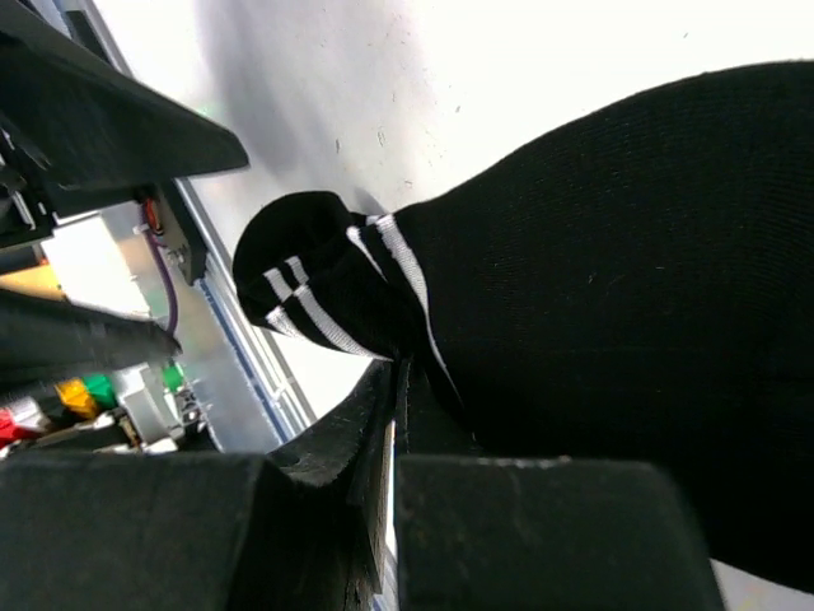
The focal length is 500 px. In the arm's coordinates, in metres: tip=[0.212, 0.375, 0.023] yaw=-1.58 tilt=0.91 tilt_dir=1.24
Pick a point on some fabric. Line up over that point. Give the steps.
Fabric: at (603, 299)
Where the gripper would land: (414, 357)
Error right in the image ~ 0.055 m
Error up in the image ~ 0.051 m
Image right, in the arm's axes = (cos(yaw), sin(yaw)) = (cos(-1.58), sin(-1.58)) = (-0.009, -1.000)
Image up, in the arm's axes = (-sin(yaw), cos(yaw)) = (1.000, -0.009)
Move = error right * image right + error up * image up = 0.055 * (-0.009, -1.000) + 0.051 * (1.000, -0.009) = (0.051, -0.055) m
Target = tip + move = (0.212, 0.375) + (0.051, -0.055) = (0.263, 0.320) m
Distance to move = sqrt(0.051**2 + (-0.055)**2) = 0.075 m
Lined up to begin with (within 0.02 m)? 0.075 >= 0.02, so no
